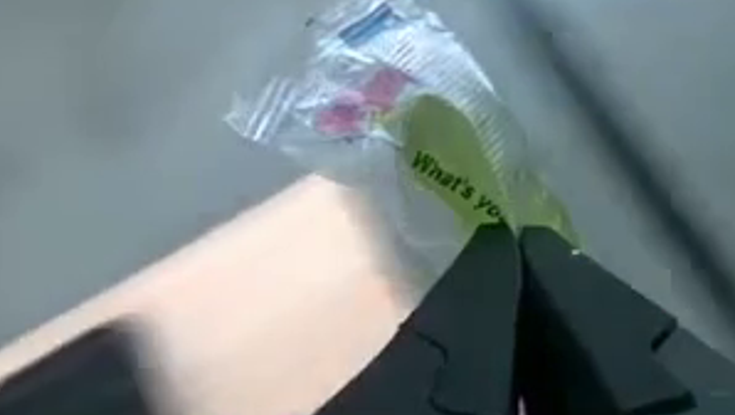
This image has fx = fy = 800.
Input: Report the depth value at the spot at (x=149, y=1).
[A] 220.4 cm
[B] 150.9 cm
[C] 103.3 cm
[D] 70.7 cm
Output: [B] 150.9 cm
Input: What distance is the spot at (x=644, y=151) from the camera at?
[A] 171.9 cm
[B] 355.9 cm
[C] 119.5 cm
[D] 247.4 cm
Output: [C] 119.5 cm
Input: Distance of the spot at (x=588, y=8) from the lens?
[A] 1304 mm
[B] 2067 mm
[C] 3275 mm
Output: [A] 1304 mm
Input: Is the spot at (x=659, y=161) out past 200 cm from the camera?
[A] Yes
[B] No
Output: [B] No
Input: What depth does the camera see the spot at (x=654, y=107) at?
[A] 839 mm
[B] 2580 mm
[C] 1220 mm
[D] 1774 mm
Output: [C] 1220 mm
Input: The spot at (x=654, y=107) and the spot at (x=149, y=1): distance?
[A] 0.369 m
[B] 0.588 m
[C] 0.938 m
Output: [C] 0.938 m
